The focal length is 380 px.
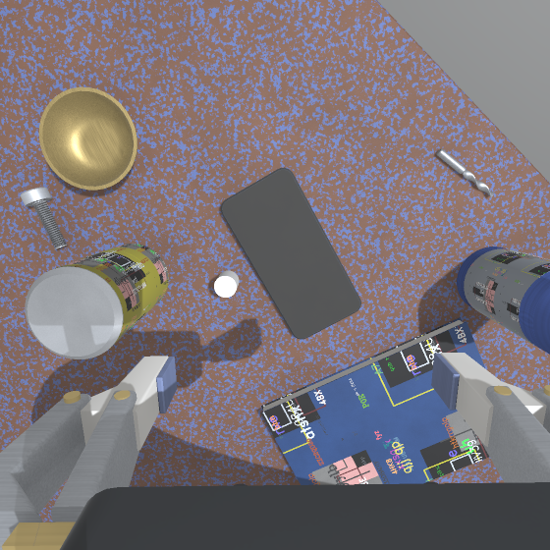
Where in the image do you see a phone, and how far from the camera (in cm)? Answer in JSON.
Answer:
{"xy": [291, 253], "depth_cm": 36.1}

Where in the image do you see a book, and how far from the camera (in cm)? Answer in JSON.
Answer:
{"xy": [378, 418], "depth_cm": 39.2}

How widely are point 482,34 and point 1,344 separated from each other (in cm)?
91.6

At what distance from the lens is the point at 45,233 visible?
36.6 centimetres

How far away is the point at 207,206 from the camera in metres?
0.360

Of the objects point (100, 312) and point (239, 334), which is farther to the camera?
point (239, 334)

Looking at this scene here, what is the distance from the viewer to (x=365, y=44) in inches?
12.97

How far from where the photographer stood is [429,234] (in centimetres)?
36.5

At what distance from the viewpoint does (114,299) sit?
255 mm

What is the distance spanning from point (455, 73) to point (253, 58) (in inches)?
29.91

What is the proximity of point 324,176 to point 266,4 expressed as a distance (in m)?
0.150

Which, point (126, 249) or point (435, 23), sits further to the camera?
point (435, 23)

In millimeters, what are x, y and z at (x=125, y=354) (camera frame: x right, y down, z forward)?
(-154, 81, 392)

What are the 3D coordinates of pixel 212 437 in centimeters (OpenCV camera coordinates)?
(-6.7, 17.5, 41.3)

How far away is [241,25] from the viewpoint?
327 millimetres

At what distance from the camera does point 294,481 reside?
0.425m

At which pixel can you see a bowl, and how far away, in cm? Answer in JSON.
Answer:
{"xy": [87, 138], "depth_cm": 34.3}

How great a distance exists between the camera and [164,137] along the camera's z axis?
0.347 meters

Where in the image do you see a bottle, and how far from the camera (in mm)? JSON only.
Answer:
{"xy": [510, 291], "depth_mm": 291}

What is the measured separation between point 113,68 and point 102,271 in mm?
194

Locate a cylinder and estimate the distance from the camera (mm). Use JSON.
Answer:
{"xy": [226, 284], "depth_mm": 352}

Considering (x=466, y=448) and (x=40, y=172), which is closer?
(x=40, y=172)

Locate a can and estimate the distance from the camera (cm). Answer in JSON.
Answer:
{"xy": [94, 300], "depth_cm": 25.3}
